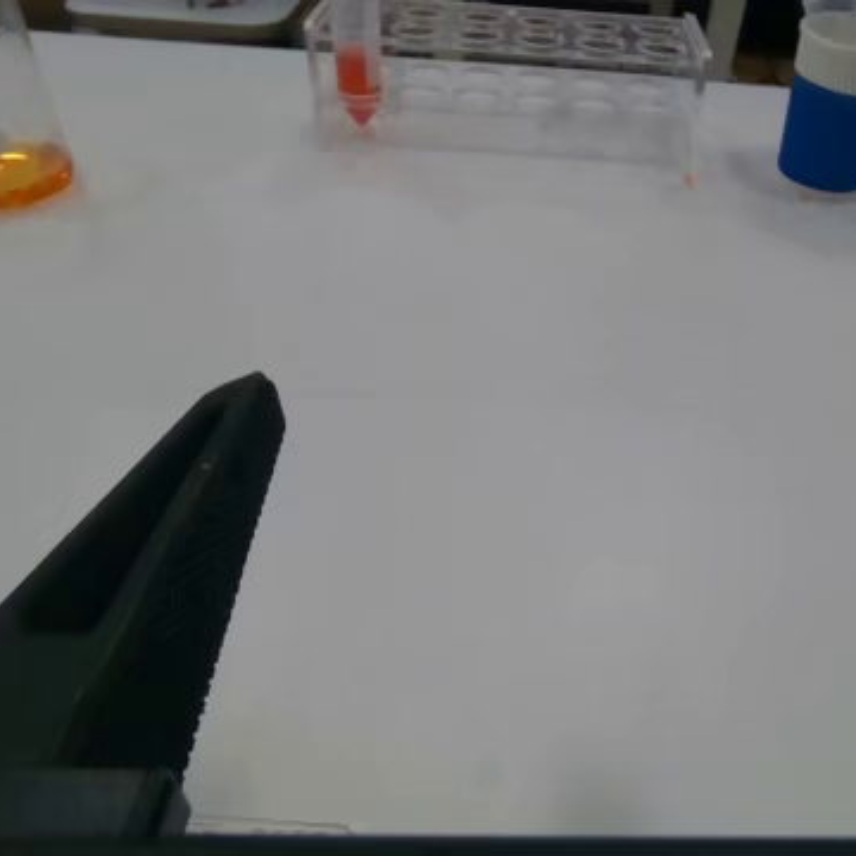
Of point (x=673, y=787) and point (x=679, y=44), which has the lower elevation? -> It's point (x=673, y=787).
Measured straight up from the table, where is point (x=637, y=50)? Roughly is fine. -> It's 61 millimetres up.
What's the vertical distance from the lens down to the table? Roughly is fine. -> It's 226 millimetres up.
